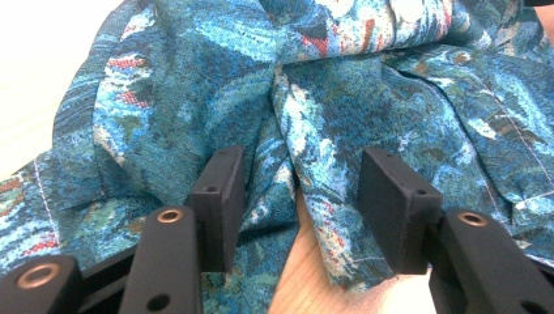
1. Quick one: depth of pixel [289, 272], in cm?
9.1 centimeters or so.
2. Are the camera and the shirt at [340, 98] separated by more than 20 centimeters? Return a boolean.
False
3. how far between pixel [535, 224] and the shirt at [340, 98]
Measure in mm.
Somewhere around 77 millimeters.
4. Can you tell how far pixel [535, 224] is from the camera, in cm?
That's 9.3 centimeters.
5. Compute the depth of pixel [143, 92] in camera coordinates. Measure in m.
Roughly 0.089 meters.
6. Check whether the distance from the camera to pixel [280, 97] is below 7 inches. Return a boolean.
True
